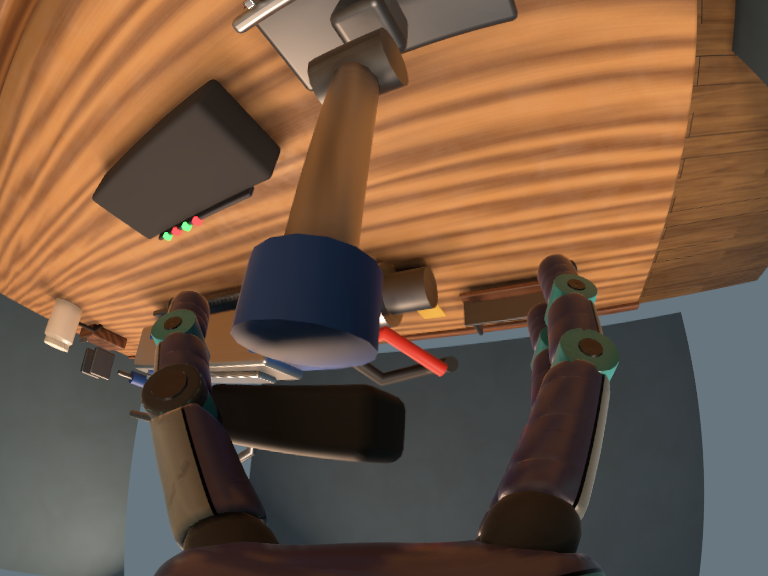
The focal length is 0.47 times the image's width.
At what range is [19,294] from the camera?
3.553 feet

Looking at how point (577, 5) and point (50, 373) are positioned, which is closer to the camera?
point (577, 5)

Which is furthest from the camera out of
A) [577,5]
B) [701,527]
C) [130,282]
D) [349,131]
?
[701,527]

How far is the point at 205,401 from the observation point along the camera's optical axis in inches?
2.98

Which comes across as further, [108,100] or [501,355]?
[501,355]

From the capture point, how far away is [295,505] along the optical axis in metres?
3.259

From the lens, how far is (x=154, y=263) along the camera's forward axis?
748mm

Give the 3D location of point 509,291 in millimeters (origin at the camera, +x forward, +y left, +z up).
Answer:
(706, -256, -7)

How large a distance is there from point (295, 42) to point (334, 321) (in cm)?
30.7

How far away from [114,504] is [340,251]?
11.839 ft

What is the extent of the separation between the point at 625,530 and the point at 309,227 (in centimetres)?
322.6

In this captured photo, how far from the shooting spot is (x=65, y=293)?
99.3 cm

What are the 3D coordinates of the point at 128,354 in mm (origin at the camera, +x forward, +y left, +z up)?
(1779, 1548, -403)

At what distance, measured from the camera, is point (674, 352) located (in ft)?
7.597

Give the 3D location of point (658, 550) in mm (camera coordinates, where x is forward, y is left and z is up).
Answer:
(1672, -2125, -2032)

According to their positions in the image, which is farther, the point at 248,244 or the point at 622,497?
the point at 622,497

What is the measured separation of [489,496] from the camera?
2.553 meters

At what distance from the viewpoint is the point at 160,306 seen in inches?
39.32

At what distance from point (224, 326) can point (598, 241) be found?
2.600ft

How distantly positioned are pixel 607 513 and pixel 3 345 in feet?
15.715

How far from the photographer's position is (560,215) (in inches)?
20.58

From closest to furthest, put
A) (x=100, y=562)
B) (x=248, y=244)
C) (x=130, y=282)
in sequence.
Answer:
1. (x=248, y=244)
2. (x=130, y=282)
3. (x=100, y=562)

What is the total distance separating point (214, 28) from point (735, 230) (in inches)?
100.20
